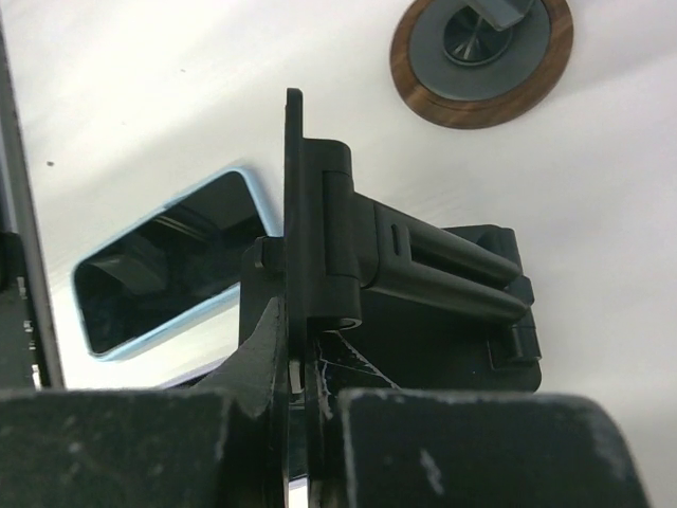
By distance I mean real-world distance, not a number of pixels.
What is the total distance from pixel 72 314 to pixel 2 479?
1.078ft

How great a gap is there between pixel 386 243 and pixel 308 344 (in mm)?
34

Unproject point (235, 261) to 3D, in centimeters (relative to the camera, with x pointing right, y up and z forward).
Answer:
(-6.1, -0.5, 26.7)

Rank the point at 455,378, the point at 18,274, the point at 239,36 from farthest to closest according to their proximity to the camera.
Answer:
the point at 18,274
the point at 239,36
the point at 455,378

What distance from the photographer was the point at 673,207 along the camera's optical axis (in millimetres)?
222

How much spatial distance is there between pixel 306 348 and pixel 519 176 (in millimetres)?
185

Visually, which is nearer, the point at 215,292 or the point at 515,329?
the point at 515,329

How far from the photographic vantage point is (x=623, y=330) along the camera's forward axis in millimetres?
219

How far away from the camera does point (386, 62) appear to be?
0.897 feet

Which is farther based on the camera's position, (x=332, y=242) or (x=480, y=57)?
(x=480, y=57)

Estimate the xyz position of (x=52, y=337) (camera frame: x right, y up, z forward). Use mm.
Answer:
(-208, -60, 315)

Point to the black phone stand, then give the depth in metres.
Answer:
(408, 266), 0.123 metres

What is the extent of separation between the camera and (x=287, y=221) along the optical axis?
10.4 centimetres

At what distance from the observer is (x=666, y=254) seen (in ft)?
0.719

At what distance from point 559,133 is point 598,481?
242 millimetres

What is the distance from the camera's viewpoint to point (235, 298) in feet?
0.883

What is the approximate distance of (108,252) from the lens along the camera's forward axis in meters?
0.296

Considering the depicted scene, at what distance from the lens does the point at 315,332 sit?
10.8 centimetres
